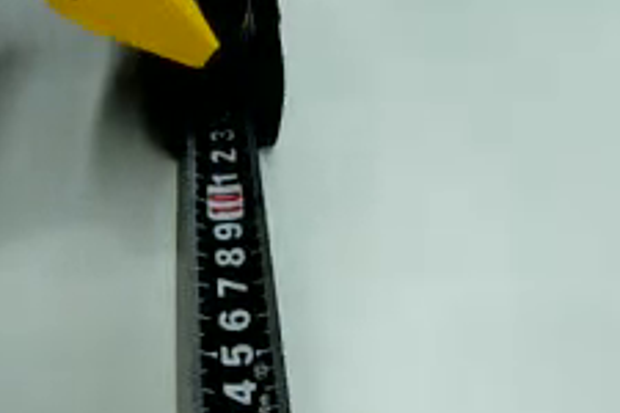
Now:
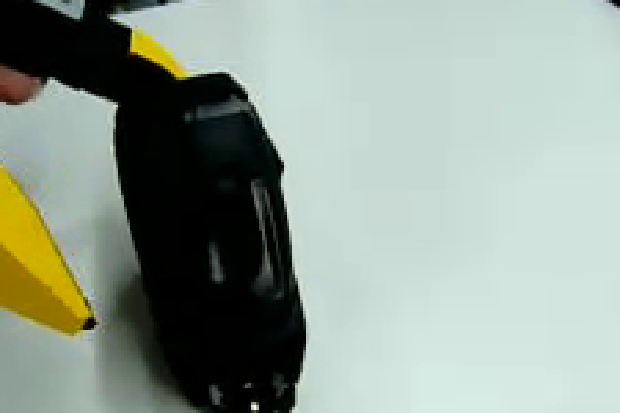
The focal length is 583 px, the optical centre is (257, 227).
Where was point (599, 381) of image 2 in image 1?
[575, 221]
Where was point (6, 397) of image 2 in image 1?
[4, 159]
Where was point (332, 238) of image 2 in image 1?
[336, 45]
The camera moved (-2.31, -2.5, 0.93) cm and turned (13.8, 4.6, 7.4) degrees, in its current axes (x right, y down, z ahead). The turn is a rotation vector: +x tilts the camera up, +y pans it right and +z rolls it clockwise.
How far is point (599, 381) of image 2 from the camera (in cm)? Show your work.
In image 1: (575, 221)
Lens distortion: too large to triangulate
Depth ≈ 17.1 cm
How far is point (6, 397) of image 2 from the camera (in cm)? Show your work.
In image 1: (4, 159)
Lens distortion: too large to triangulate
Depth ≈ 19.3 cm
